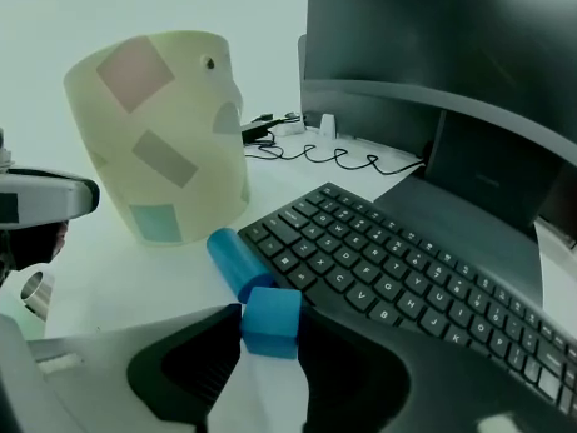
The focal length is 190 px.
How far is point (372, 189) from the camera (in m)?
0.239
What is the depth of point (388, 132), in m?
0.321
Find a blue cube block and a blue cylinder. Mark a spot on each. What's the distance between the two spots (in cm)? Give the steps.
Blue cube block: at (269, 326), depth ≈ 9.5 cm
Blue cylinder: at (239, 265), depth ≈ 12.8 cm
Offset in the image plane ≈ 3.4 cm
Depth offset = 12.8 - 9.5 = 3.3 cm
Total distance = sqrt(offset in the image plane^2 + depth offset^2) = sqrt(3.4^2 + 3.3^2) = 4.7 cm
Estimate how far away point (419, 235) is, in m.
0.141
